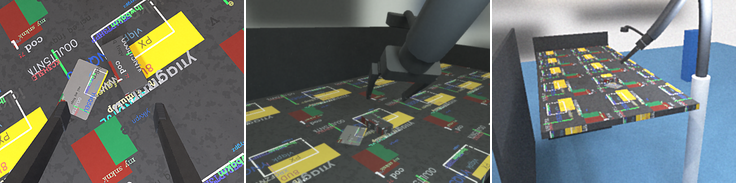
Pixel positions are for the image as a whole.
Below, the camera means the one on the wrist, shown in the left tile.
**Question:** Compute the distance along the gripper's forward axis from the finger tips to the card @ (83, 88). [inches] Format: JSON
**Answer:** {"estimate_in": 4.2}

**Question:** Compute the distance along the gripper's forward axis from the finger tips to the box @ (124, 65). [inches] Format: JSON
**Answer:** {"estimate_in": 4.3}

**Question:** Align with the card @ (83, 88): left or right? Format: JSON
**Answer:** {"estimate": "left"}

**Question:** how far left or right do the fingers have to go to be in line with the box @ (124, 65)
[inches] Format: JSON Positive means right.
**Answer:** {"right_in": 0.4}

